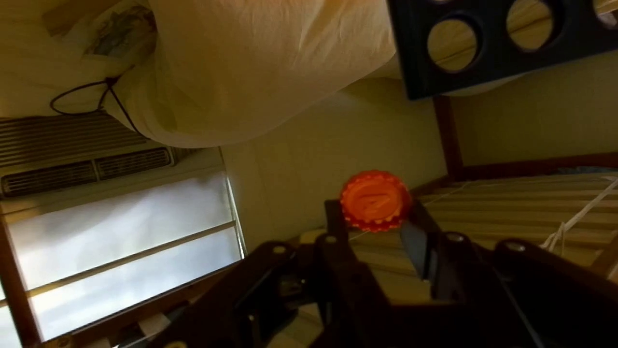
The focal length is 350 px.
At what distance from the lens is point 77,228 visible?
1.06 metres

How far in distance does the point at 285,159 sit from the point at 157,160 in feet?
1.67

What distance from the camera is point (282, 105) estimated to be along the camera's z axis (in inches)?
21.04

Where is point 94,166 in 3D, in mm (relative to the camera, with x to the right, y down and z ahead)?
(-667, -30, 1091)

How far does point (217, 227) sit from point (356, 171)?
2.326ft

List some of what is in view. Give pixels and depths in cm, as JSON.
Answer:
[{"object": "red ridged disc", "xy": [374, 200], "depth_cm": 14.5}]

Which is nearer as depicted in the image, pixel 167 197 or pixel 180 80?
pixel 180 80

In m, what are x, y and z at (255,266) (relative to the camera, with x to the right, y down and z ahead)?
(-0.017, 0.028, 0.109)

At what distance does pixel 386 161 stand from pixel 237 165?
0.80 meters

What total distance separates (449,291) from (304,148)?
145.2cm

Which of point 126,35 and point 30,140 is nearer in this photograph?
point 126,35

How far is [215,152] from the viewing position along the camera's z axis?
4.316 feet

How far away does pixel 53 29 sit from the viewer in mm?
455

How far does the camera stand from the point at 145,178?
1.17 m

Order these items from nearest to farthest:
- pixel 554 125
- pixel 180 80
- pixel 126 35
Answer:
pixel 180 80, pixel 126 35, pixel 554 125

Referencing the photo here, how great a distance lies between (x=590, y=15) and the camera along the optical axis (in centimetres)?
15.3

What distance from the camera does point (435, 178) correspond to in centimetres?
202.7

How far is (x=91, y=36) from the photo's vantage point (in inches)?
18.52
